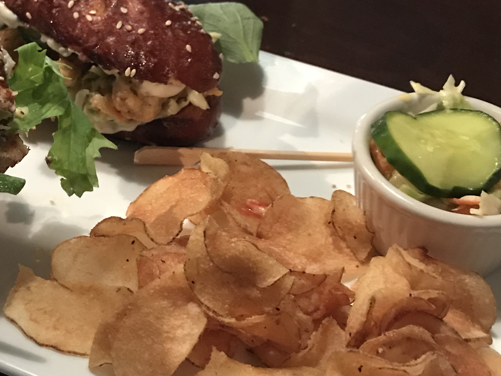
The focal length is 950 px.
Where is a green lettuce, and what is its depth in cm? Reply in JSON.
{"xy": [70, 118], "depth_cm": 36.1}
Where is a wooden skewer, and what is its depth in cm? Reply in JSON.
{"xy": [196, 154], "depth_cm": 40.3}
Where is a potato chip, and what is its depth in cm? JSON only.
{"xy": [61, 310], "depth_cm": 32.8}
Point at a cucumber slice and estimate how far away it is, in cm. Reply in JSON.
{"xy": [445, 150], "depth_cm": 33.7}
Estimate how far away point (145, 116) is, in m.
0.40
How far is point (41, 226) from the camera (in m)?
0.38
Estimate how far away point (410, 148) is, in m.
0.34
